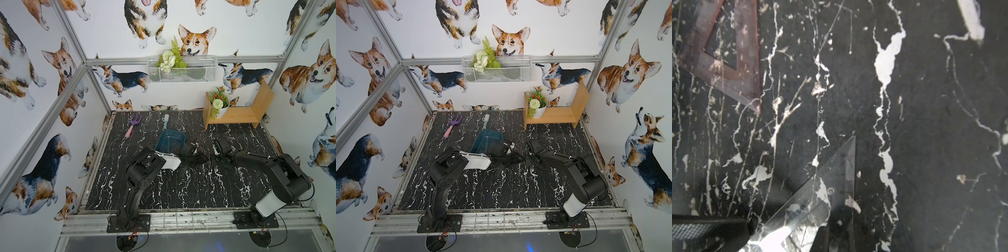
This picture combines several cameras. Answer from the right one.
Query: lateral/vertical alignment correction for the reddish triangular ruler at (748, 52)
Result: Left: 58mm, up: 86mm
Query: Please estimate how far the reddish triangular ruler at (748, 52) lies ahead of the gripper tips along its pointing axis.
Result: Approximately 44mm
